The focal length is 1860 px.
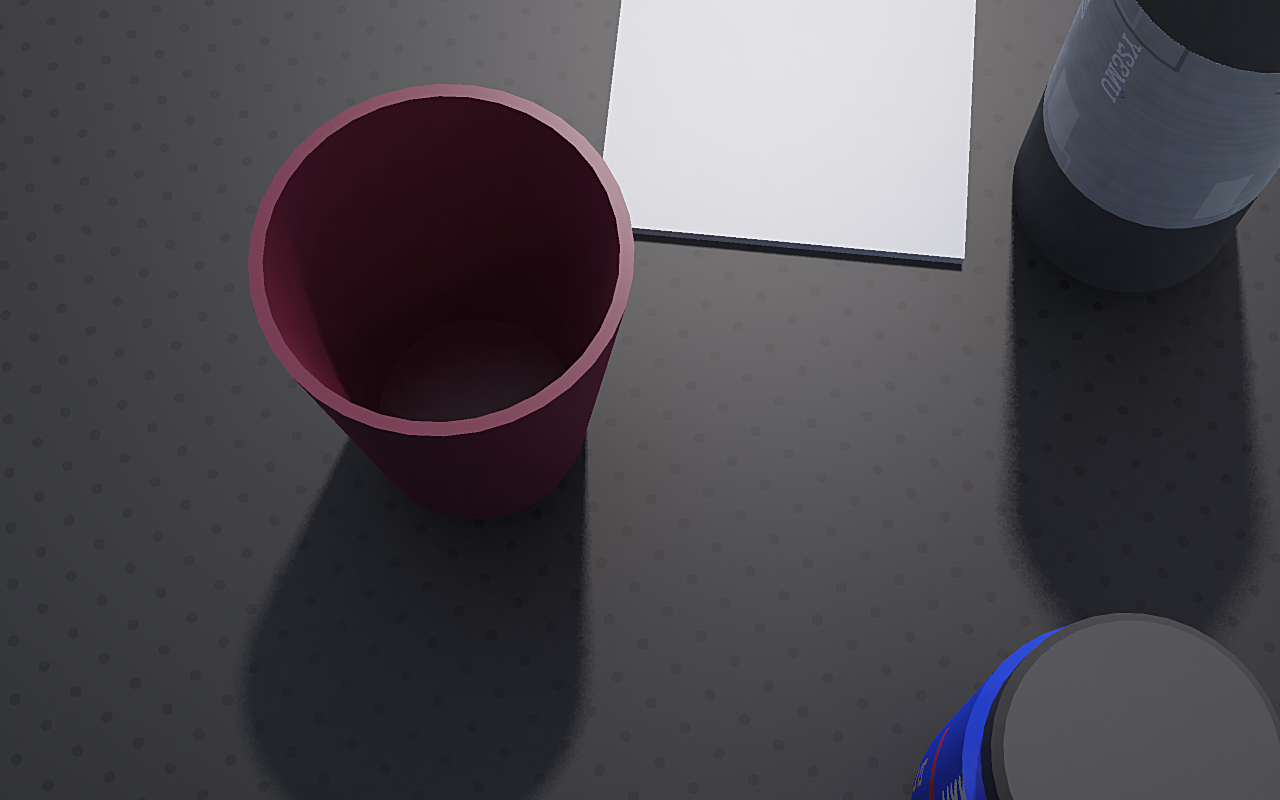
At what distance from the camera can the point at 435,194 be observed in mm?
432

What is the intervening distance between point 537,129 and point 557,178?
1.5 centimetres

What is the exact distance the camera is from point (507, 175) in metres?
0.423

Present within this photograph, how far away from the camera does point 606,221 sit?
0.399 m

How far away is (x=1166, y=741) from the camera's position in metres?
0.354

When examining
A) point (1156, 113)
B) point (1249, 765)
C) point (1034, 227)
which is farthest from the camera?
point (1034, 227)

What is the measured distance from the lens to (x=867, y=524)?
1.547 ft

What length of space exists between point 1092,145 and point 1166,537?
4.06 inches

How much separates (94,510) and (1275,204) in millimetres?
322

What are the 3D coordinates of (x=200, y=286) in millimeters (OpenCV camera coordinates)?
(-117, -30, 493)

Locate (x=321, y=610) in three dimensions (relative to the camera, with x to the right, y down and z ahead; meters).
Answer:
(-0.079, 0.052, 0.463)

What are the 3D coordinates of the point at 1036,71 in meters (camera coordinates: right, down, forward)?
(0.110, -0.091, 0.517)

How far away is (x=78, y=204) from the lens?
50.1cm

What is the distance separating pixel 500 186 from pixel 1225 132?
0.534 ft

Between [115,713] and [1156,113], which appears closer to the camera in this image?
[1156,113]

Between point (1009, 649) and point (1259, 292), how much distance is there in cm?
12.1

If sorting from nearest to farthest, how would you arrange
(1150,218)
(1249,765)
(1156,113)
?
(1249,765) → (1156,113) → (1150,218)

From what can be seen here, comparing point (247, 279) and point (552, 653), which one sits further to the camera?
point (247, 279)

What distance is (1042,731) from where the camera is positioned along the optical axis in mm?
355

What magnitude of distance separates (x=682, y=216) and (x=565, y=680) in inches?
5.04

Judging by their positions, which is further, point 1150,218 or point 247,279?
point 247,279

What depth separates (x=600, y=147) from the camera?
0.508 meters

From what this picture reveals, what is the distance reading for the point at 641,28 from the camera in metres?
0.516
